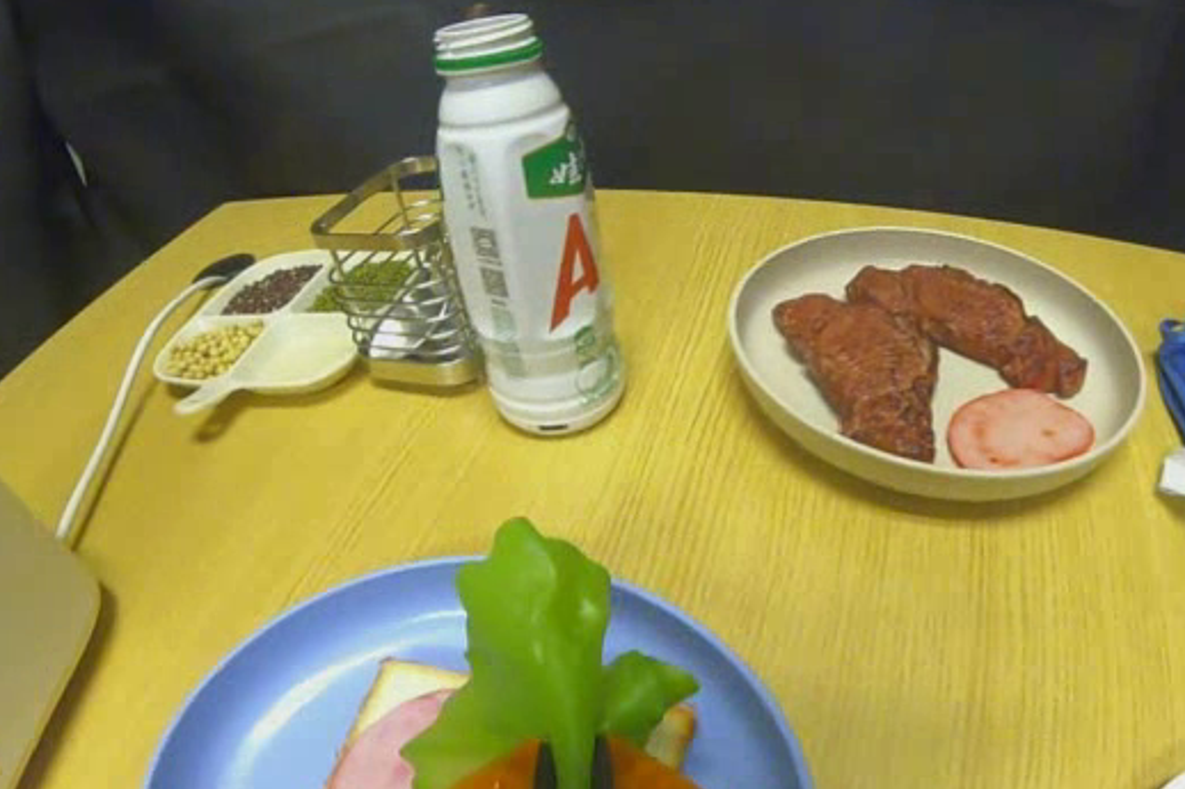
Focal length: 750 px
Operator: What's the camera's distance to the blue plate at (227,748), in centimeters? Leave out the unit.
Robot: 21.3
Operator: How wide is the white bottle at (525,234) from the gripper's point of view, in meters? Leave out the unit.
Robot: 0.056
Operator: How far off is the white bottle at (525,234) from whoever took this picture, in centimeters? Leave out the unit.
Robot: 27.1
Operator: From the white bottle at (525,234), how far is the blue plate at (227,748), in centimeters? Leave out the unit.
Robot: 23.6
